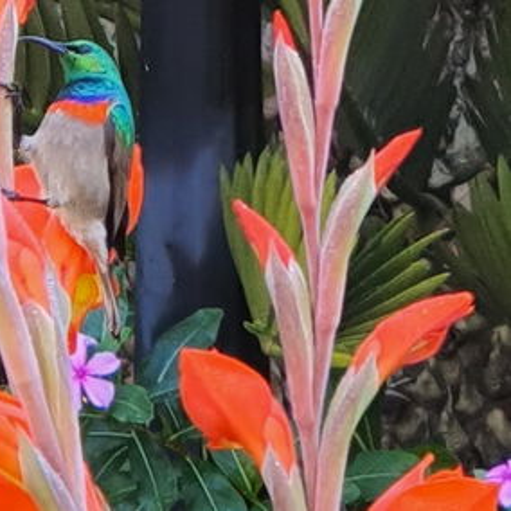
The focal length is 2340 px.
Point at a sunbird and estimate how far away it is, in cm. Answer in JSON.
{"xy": [85, 155], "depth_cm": 77.9}
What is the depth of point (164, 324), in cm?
98.4
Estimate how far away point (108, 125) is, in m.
0.796
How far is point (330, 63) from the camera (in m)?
0.462
